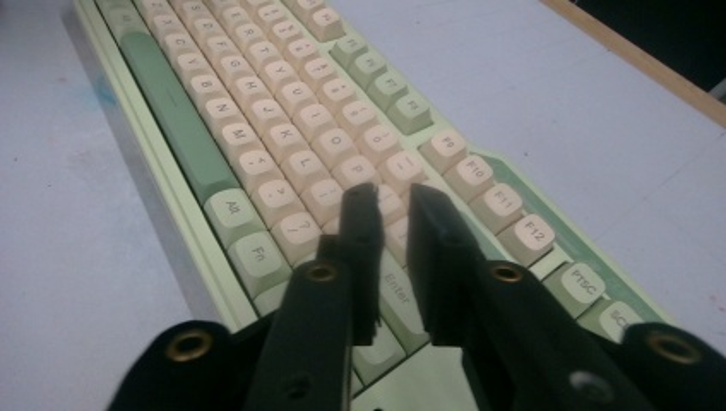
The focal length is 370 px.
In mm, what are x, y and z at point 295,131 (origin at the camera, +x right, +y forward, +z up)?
(-32, 176, 35)

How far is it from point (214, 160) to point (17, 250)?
0.09 meters

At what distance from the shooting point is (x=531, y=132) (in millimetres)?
260

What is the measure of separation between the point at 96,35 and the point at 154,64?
0.05 metres

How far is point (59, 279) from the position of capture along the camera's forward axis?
148 millimetres

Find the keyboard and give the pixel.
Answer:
(283,129)

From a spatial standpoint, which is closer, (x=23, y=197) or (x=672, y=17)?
(x=23, y=197)

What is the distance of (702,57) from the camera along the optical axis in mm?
1279

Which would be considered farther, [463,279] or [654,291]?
[654,291]

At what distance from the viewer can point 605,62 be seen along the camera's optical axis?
341 mm

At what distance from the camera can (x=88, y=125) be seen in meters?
0.19

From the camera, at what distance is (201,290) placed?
0.510 feet

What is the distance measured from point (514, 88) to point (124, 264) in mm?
282

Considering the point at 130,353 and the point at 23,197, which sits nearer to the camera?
the point at 130,353

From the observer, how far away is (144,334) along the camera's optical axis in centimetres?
14.2

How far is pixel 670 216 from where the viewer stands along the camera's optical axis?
23.9 centimetres

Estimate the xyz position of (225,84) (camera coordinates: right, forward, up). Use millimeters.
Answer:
(-72, 195, 63)

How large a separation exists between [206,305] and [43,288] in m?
0.06
